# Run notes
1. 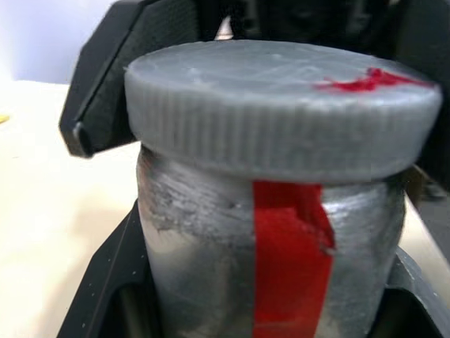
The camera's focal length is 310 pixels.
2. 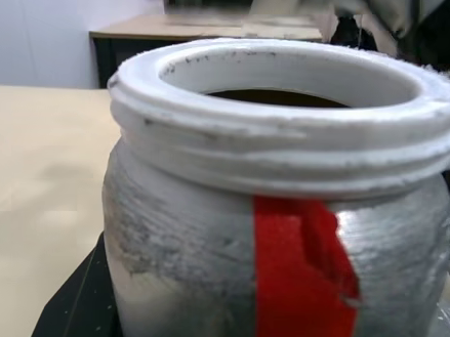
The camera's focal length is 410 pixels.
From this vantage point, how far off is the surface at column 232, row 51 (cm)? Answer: 6.7 cm.
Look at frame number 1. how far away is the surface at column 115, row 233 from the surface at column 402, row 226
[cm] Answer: 6.1 cm.
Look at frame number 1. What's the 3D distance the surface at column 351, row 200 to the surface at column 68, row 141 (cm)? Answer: 5.2 cm.
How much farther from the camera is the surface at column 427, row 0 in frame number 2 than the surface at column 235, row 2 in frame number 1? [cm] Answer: 14.3 cm.
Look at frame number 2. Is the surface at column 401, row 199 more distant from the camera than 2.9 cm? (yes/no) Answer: Yes.
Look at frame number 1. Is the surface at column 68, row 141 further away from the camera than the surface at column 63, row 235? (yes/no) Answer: No.
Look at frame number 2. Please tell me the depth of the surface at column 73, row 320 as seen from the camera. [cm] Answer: 5.9 cm.
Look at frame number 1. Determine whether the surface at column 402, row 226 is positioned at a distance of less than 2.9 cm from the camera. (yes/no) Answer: No.
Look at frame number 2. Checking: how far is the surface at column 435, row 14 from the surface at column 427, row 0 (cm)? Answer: 1.1 cm.
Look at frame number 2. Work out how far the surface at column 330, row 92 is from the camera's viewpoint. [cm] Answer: 7.0 cm.
